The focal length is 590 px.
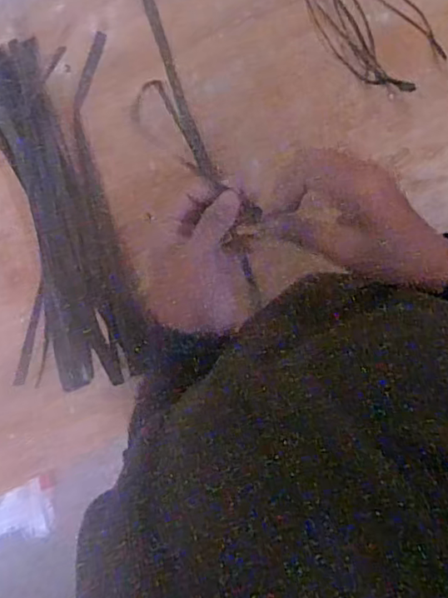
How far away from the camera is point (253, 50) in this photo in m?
0.54

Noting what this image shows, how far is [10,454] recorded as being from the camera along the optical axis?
23.78 inches

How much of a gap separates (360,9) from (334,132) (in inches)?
4.56

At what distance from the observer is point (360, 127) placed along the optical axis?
0.54 meters

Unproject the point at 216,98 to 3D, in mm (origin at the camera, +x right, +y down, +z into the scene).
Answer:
(-8, -190, 547)

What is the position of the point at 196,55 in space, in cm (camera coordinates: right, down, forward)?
(-2.7, -23.2, 54.8)

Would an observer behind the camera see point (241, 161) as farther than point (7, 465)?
No

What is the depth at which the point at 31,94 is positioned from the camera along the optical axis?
0.55 meters

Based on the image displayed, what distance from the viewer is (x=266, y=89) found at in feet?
1.78

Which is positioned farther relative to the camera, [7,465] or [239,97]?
[7,465]

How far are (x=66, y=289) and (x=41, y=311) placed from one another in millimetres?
34

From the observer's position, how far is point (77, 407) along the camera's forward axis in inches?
22.83

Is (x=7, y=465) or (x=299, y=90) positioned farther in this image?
(x=7, y=465)

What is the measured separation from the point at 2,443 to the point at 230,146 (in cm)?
36.8

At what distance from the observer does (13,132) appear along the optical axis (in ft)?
1.79

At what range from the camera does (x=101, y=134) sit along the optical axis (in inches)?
21.91

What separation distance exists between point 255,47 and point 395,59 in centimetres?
13.2

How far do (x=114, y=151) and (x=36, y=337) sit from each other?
0.20 metres

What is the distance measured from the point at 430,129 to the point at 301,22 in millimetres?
157

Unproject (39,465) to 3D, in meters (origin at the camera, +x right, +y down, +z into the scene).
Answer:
(-0.181, 0.162, 0.597)

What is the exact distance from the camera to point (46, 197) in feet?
1.81
